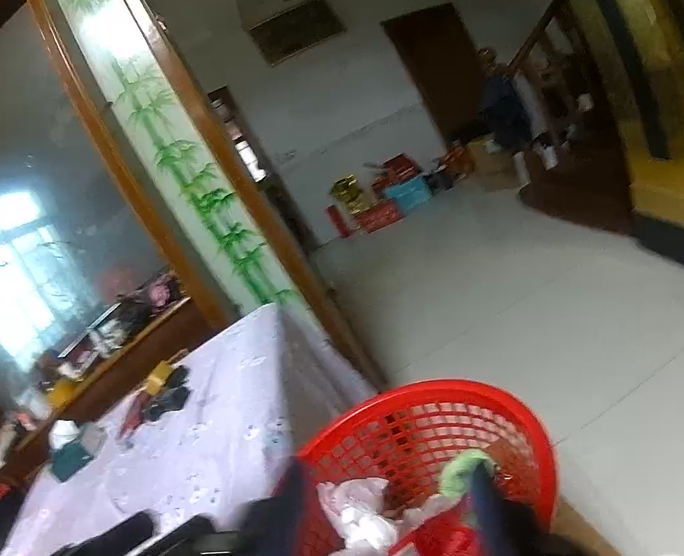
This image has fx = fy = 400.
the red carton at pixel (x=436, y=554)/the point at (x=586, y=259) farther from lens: point at (x=586, y=259)
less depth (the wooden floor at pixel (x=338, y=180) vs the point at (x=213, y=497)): no wooden floor in this image
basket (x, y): (x=426, y=387)
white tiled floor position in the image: (x=622, y=381)
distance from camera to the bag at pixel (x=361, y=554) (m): 0.220
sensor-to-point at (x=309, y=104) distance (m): 4.221
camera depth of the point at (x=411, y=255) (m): 2.971
